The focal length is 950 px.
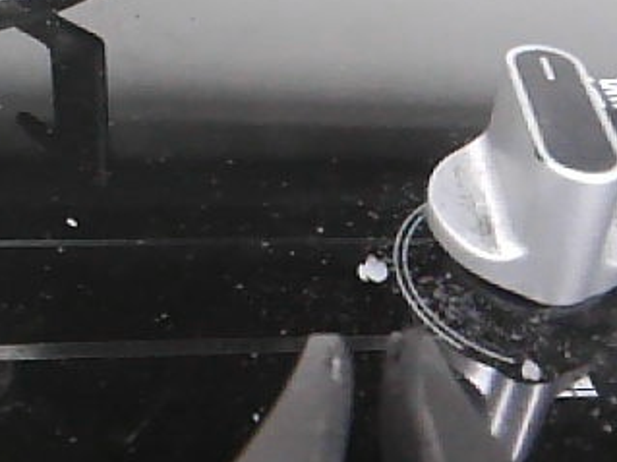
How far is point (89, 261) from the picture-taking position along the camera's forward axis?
0.623ft

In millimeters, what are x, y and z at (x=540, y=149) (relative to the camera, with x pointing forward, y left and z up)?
(156, -39, 13)

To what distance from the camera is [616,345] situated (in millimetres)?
179

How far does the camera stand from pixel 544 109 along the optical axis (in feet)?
0.543

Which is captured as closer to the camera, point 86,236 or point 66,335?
point 66,335

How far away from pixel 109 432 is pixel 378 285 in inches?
2.25

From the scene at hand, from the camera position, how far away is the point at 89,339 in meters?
0.175

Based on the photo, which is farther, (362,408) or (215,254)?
(215,254)

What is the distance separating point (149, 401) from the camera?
0.541 feet

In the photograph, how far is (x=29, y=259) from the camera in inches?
7.45

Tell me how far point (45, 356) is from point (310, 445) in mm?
97

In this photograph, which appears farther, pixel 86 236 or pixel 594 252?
pixel 86 236

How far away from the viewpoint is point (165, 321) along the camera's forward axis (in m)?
0.179

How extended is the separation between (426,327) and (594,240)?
0.117ft

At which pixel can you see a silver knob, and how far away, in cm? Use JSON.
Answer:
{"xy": [546, 182], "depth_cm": 15.5}

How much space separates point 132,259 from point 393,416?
0.107 meters

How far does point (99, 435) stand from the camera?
0.520 ft

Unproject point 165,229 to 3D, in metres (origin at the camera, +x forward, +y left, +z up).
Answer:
(0.199, 0.029, 0.001)
